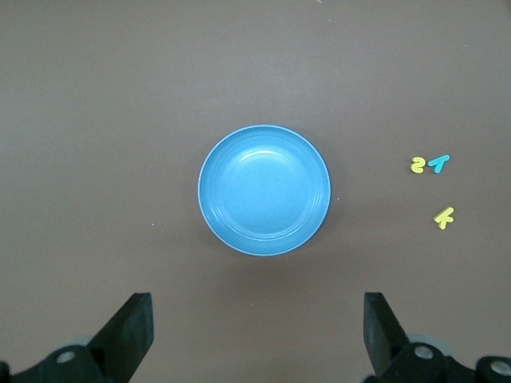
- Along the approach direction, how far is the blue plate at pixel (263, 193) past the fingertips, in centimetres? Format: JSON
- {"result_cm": 38.8}
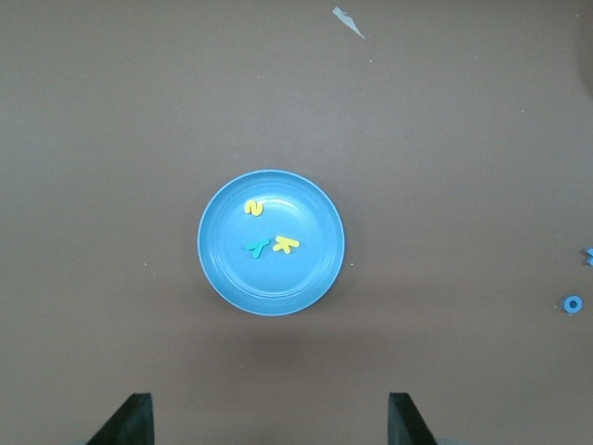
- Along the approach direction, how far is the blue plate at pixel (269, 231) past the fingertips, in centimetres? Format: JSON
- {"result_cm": 39.2}
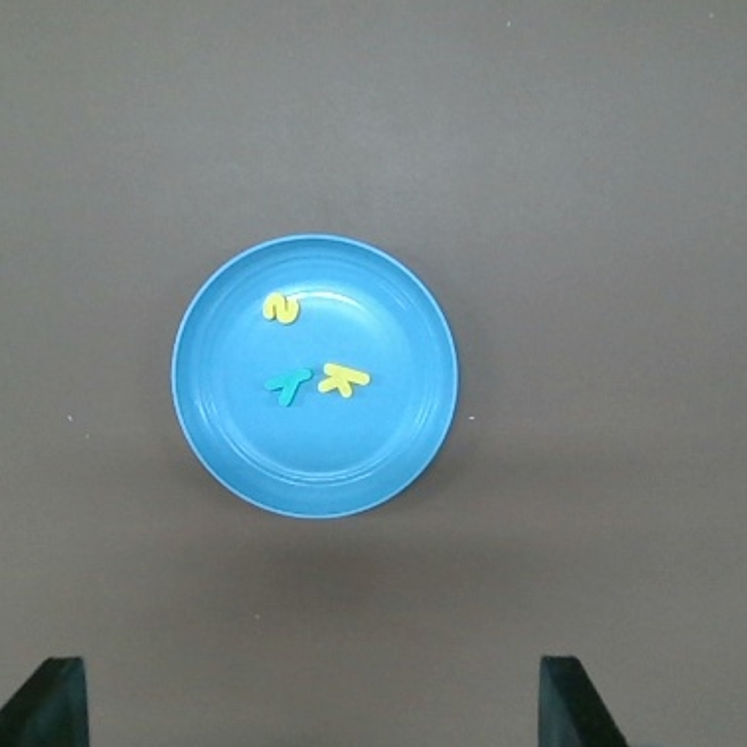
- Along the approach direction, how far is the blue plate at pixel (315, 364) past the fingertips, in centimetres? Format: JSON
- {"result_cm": 38.6}
